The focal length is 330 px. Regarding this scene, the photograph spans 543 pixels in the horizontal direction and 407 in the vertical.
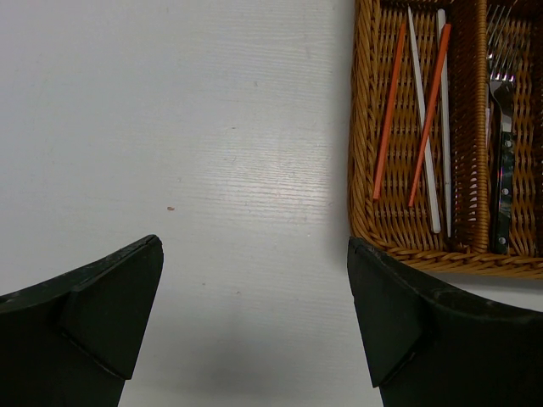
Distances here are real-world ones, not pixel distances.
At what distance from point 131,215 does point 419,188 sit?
27.9 centimetres

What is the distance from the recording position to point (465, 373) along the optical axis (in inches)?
2.43

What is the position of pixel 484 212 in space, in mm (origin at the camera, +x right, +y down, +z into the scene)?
(175, 5, 262)

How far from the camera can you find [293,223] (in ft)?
1.058

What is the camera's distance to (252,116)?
33.6 centimetres

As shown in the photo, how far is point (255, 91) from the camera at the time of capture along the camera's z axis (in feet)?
1.113

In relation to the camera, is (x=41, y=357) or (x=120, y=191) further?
(x=120, y=191)

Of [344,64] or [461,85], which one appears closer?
[461,85]

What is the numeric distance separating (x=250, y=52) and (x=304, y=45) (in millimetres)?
56

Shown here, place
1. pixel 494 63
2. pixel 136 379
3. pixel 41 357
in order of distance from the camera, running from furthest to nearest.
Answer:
pixel 494 63 > pixel 136 379 > pixel 41 357

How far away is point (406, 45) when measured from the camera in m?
0.335

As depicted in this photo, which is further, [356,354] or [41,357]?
[356,354]

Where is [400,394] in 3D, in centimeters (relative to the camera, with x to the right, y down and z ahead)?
(3.7, 5.1, 9.0)

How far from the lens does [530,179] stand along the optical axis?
0.316 meters

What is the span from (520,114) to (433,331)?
354mm

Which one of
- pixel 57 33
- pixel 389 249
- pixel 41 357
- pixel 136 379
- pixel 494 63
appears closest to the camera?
pixel 41 357

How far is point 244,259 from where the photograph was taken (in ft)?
1.045

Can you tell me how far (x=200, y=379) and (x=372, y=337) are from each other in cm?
24.3

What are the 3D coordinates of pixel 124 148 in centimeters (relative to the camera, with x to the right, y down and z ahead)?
(-14.1, -5.8, 33.3)

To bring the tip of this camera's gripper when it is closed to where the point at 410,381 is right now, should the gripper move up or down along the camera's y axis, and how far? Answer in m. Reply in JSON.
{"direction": "down", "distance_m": 0.028}

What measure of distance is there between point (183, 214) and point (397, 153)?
0.706ft

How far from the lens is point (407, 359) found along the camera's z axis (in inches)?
3.34

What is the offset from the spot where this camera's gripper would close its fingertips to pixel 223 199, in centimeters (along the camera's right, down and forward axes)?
(-3.5, -2.4, 17.6)

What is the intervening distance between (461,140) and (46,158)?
402 millimetres

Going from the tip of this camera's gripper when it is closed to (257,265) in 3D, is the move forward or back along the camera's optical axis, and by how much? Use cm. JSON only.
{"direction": "forward", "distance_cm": 16.8}

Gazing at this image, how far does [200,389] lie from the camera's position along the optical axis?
30.5 cm

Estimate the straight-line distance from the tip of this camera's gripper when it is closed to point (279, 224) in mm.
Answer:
174
